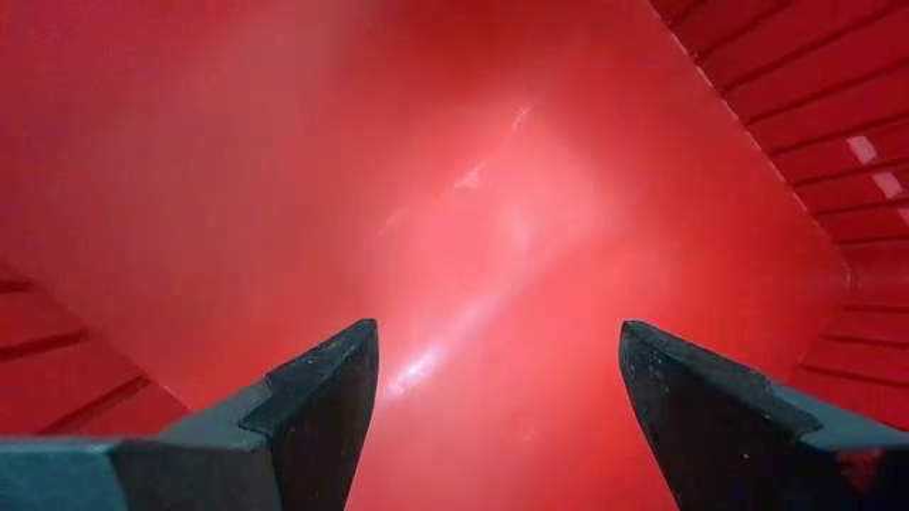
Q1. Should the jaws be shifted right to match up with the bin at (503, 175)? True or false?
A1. true

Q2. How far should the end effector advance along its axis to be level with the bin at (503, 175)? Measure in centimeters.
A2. approx. 15.5 cm

